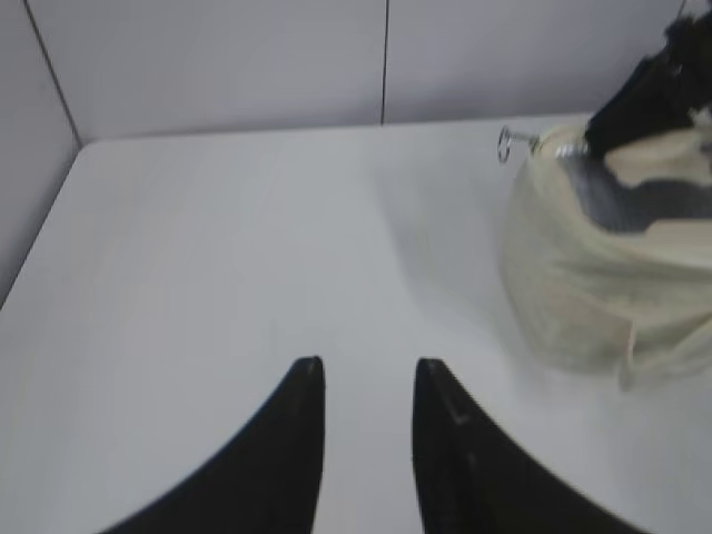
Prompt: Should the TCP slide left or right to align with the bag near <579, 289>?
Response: Confirmed: right.

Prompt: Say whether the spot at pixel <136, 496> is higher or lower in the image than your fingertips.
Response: The spot at pixel <136, 496> is lower in the image.

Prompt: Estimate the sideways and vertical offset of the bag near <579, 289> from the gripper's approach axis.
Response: Move the gripper 6.0 inches to the right and 3.7 inches down.

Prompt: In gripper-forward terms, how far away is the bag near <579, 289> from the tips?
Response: 9.9 inches along the approach axis.

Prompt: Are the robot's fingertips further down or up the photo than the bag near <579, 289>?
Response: The robot's fingertips are further down in the photo.

